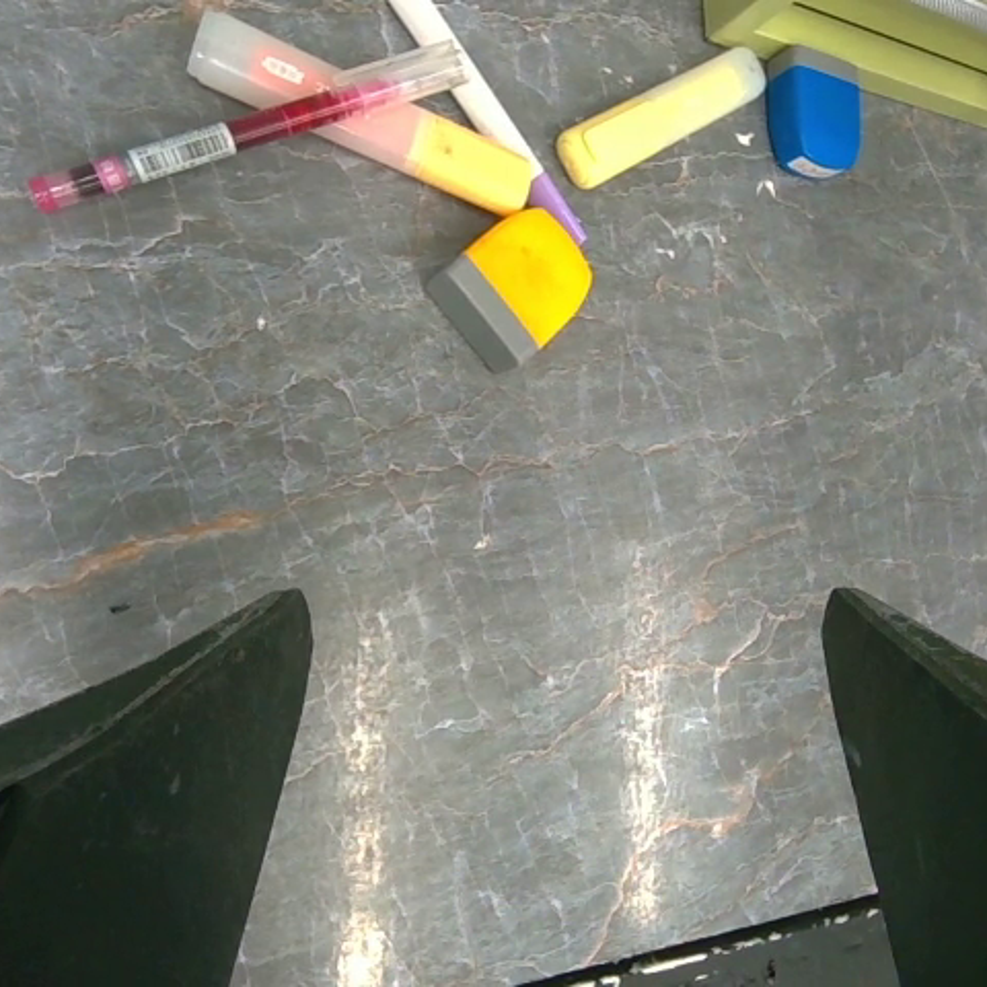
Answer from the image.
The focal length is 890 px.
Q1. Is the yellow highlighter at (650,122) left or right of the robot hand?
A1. Right.

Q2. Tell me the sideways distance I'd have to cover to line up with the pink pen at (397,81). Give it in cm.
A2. Left 5.5cm.

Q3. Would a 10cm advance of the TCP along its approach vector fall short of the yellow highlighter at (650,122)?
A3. Yes.

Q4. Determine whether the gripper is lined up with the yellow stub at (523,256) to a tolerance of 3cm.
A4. No.

